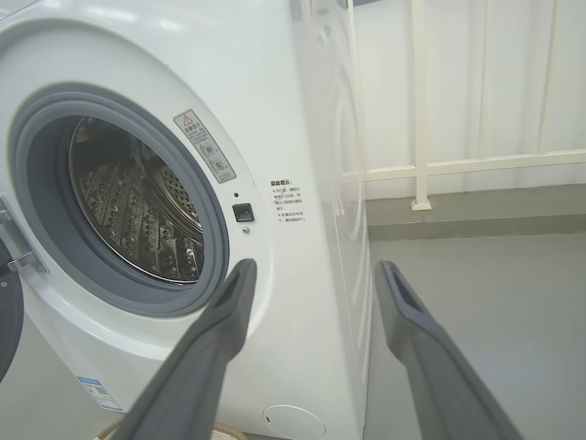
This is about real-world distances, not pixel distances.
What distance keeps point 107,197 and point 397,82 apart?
1.002 m

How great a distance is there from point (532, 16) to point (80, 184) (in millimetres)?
1304

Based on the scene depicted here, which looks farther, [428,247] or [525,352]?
[428,247]

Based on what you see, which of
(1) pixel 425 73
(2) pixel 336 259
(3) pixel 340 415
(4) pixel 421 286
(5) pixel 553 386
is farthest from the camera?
(1) pixel 425 73

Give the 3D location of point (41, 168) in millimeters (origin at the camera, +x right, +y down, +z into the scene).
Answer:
(-359, -73, 442)

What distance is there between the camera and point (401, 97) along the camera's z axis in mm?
1120

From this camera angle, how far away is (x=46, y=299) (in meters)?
0.513

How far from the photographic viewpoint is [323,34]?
355 mm

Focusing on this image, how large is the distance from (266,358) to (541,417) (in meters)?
0.495

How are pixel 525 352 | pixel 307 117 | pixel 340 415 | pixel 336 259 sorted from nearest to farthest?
pixel 307 117 < pixel 336 259 < pixel 340 415 < pixel 525 352

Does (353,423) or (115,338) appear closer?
(353,423)

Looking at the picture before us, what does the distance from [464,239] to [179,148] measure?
3.362 feet

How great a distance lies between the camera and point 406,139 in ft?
3.828

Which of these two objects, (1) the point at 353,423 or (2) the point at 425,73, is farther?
(2) the point at 425,73

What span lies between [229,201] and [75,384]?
0.792 m

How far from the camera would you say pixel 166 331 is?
48.7cm

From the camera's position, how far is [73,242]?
1.640 feet

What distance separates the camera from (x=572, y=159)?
970 millimetres

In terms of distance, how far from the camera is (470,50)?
1.009m

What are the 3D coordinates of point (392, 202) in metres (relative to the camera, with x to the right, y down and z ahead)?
(0.414, -0.073, 1.256)

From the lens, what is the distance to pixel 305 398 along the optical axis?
44.1 centimetres

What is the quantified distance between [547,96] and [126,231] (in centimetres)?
128.6

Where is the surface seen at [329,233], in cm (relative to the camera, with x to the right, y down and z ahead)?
(4.0, 1.4, 32.6)
